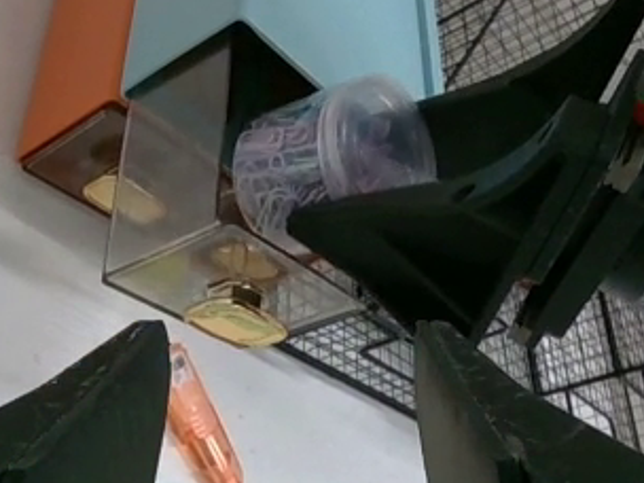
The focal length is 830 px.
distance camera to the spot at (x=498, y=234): 9.3in.
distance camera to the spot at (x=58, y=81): 15.6in.
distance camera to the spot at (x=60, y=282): 15.2in.
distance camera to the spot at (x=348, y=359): 21.9in.
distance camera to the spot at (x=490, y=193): 9.1in.
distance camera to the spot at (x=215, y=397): 17.5in.
